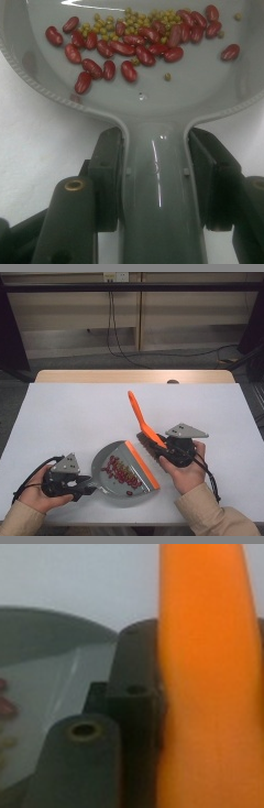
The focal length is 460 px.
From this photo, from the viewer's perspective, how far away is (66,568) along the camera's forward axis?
0.28 meters

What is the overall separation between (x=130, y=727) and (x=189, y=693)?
15 mm

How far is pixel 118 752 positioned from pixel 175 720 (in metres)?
0.02

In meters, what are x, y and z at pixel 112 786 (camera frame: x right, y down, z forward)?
(-0.002, 0.014, 0.061)

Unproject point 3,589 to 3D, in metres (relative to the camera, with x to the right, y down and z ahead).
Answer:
(-0.076, -0.052, 0.270)

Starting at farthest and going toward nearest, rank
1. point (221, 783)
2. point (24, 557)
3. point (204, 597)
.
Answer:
point (24, 557) > point (204, 597) > point (221, 783)

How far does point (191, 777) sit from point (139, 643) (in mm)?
34

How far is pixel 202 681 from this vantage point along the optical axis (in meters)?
0.09

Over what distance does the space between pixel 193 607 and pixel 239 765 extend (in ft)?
0.13

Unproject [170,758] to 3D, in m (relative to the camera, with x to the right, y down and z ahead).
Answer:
(0.007, 0.014, 0.082)

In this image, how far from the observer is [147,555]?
0.27m

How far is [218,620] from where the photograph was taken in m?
0.10

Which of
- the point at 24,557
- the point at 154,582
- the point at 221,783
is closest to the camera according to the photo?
the point at 221,783

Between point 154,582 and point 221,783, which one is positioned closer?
point 221,783

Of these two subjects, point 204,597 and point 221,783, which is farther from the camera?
point 204,597

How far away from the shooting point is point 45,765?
0.216ft

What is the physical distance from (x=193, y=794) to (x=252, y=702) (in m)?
0.02

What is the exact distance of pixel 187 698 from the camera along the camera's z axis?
8.7cm

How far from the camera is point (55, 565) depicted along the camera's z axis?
0.911 feet

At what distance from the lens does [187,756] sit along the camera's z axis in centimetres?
8.1

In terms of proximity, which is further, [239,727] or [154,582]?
[154,582]

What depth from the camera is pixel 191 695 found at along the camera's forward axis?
0.09 metres
